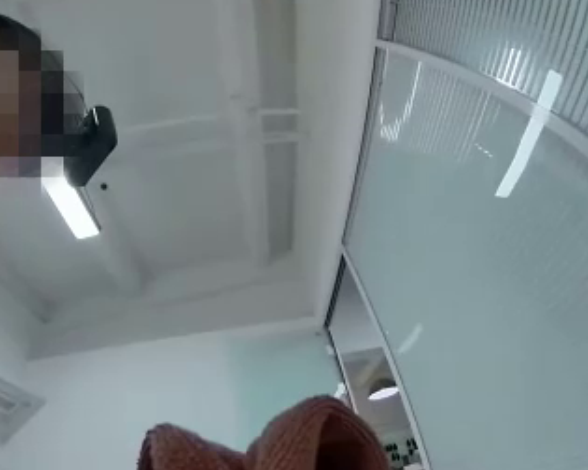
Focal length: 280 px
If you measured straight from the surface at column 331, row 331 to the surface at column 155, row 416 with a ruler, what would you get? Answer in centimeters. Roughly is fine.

172 centimeters

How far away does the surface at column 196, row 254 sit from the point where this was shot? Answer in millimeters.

3017 millimeters

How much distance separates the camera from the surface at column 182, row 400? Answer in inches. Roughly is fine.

75 inches

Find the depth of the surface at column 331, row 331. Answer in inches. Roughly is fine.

96 inches

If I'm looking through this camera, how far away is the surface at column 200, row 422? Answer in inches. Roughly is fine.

69 inches

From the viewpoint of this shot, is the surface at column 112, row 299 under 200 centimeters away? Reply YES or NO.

NO

